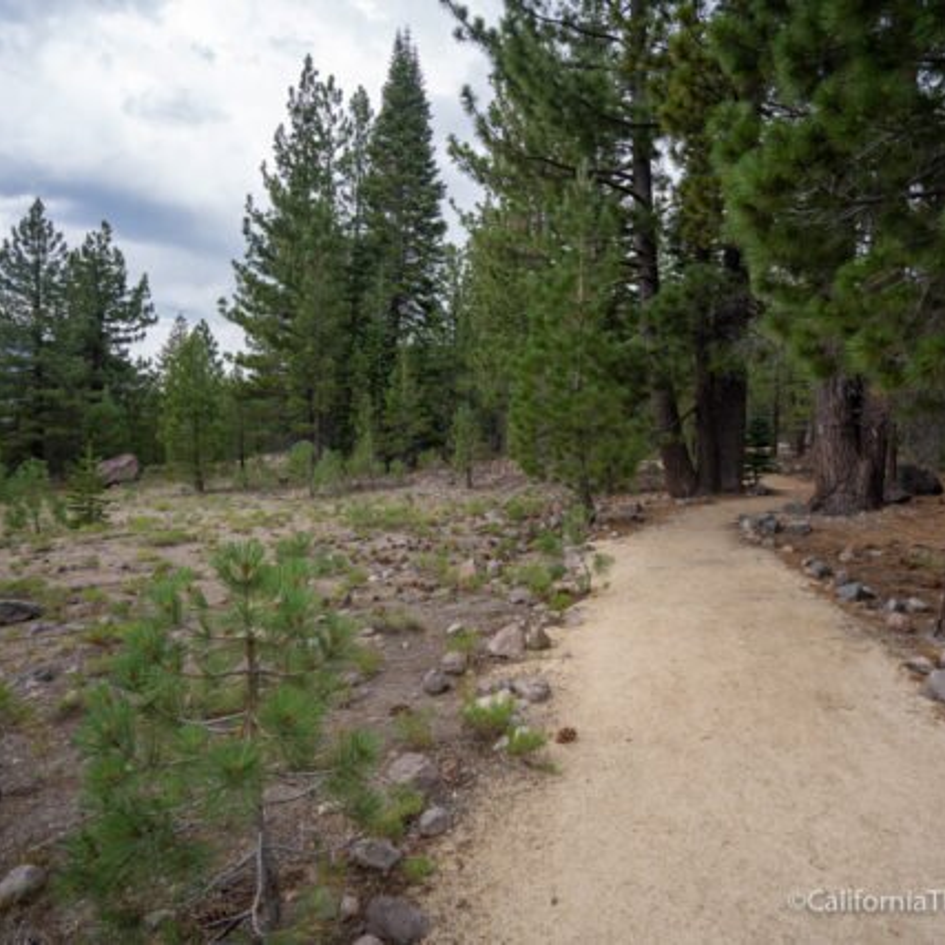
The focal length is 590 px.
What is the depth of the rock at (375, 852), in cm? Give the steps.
Edges: (349, 847), (401, 860)
True size: about 22.7 cm
Size in the image = sqrt((401 - 349)^2 + (860 - 847)^2) = 54 px
Depth = focal length * true size / size in the image = 590 * 22.7 / 54 = 248.0 cm
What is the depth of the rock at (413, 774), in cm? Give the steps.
Edges: (386, 773), (441, 773)
True size: about 29.3 cm
Size in the image = 441 - 386 = 55 px
Depth = focal length * true size / size in the image = 590 * 29.3 / 55 = 314.3 cm
